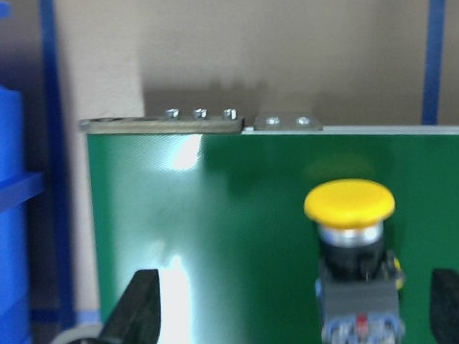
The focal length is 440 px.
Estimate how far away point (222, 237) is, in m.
0.225
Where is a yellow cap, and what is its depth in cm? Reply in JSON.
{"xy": [342, 203], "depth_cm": 21.1}
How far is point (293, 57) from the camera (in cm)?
27.7
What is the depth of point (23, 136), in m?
0.290
